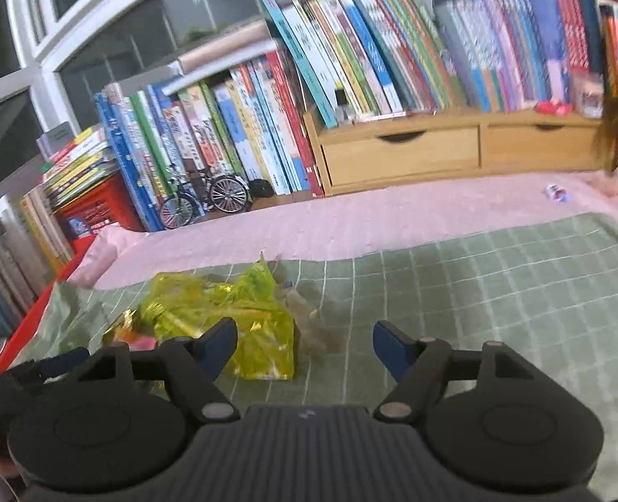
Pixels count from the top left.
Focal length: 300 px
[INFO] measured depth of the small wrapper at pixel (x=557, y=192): 30.0 cm
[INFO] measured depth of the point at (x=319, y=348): 24.1 cm
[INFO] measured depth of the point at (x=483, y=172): 38.6 cm
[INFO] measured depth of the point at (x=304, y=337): 25.4 cm
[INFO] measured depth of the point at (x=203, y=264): 39.9 cm
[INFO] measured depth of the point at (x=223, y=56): 38.6 cm
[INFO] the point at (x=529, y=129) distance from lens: 33.9 cm
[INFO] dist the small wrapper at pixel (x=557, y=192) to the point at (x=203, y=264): 49.1 cm
